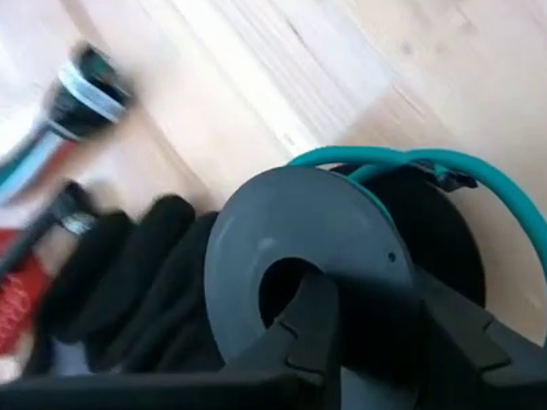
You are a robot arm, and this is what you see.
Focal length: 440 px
[request] Pixel x=515, y=314: less than 70 mm from camera?
Options: Yes | No
[reply] No
[request] Could you figure out which of pixel x=185, y=11 and pixel x=443, y=249 is farther away?
Options: pixel x=443, y=249 | pixel x=185, y=11
[reply] pixel x=185, y=11
[request] Can you tell if pixel x=371, y=188 is closer to the camera than pixel x=75, y=369?
Options: Yes | No
[reply] Yes
[request] Say the depth of pixel x=52, y=181.
Options: 445 mm | 224 mm
[reply] 224 mm
[request] Is the gap between the camera and pixel x=154, y=151 smaller than 100 mm?
Options: Yes | No
[reply] No
[request] need distance pixel x=52, y=181 to pixel x=515, y=314
Options: 631 mm | 363 mm | 120 mm | 209 mm
[reply] 209 mm
